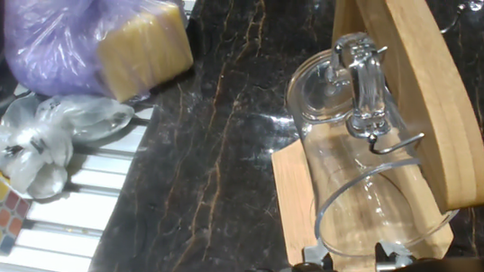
What's the minimum gripper opening that fits around the yellow sponge at (143, 50), in mm? Close to 101 mm.
I want to know how far the purple bag at (55, 28) is from the yellow sponge at (143, 50). (Unit: mm) That's roughly 82 mm.
how far away is the purple bag at (55, 28) from the camera in this shot
(Unit: mm) About 397 mm from the camera.
